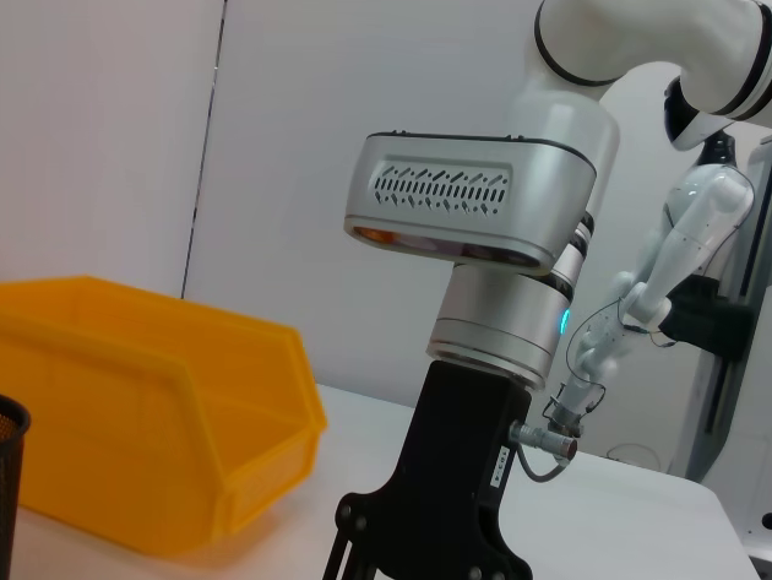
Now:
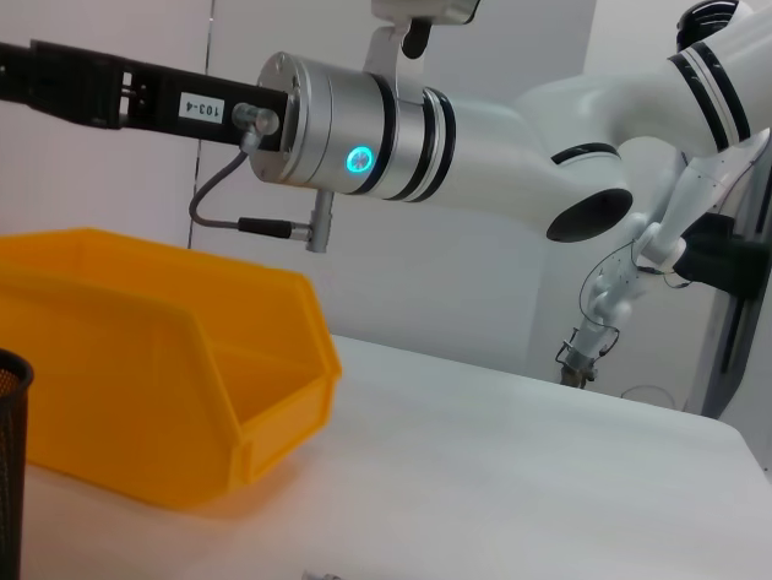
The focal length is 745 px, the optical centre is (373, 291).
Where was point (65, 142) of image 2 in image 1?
[68, 192]
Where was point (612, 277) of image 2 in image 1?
[599, 334]
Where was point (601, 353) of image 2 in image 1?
[587, 410]
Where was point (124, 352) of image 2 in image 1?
[116, 400]
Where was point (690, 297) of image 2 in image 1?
[676, 356]
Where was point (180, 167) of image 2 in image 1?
[178, 217]
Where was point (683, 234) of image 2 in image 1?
[668, 295]
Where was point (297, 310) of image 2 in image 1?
[285, 363]
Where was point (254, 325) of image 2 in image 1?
[243, 376]
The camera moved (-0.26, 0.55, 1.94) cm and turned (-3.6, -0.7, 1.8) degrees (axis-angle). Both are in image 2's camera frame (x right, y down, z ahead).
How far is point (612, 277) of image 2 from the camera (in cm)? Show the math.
Match in image 1: (599, 334)
Lens distortion: small
Without the rotation = (599, 334) rotated by (3.6, 0.7, -1.8) degrees = (609, 280)
Shift in x = 609 − 612 = -3 px, too small to triangulate
Depth ≈ 193.3 cm
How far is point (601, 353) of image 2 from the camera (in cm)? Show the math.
Match in image 1: (587, 410)
Lens distortion: small
Without the rotation = (587, 410) rotated by (3.6, 0.7, -1.8) degrees = (598, 356)
Shift in x = 598 − 601 = -3 px, too small to triangulate
Depth ≈ 203.4 cm
